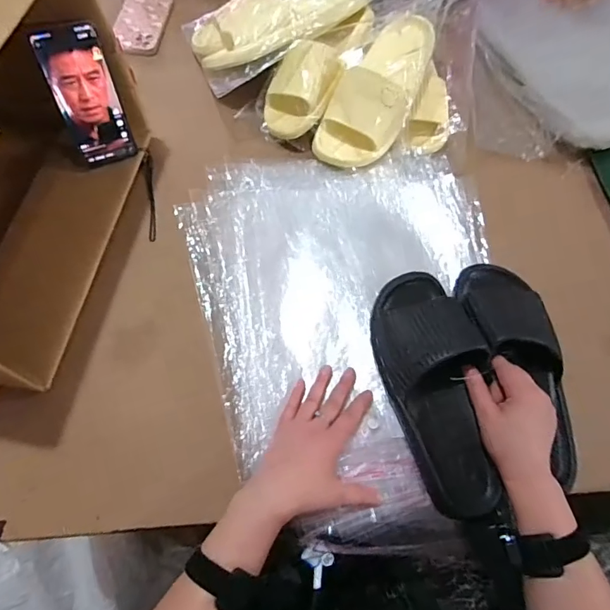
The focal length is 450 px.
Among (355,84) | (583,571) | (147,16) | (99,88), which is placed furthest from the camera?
(147,16)

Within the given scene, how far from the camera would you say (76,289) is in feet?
1.840

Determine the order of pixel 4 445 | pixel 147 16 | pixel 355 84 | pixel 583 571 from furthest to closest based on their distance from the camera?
pixel 147 16
pixel 355 84
pixel 4 445
pixel 583 571

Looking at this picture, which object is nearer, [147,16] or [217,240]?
[217,240]

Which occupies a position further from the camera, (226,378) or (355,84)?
(355,84)

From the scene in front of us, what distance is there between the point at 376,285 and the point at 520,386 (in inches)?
8.18

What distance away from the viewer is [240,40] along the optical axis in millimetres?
667

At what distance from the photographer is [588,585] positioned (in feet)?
1.373

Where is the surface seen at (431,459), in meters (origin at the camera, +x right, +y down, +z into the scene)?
(0.138, 0.169, 0.488)

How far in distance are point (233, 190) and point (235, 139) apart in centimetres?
13.3

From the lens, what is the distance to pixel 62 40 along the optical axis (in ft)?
1.766

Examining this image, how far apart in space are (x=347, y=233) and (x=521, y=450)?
33.6cm

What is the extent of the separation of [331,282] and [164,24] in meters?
0.602

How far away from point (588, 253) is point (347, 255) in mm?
386

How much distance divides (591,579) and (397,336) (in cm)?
29.6

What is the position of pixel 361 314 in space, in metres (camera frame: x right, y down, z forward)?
(0.071, 0.013, 0.567)

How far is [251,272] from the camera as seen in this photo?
567 mm

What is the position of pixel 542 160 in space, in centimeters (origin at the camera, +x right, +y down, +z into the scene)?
(38.4, -23.3, 73.8)

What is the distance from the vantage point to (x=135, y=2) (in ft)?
2.771

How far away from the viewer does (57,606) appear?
2.246 ft

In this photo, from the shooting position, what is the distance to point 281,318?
0.552 metres

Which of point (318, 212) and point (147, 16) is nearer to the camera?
point (318, 212)

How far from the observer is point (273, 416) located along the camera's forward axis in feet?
1.667
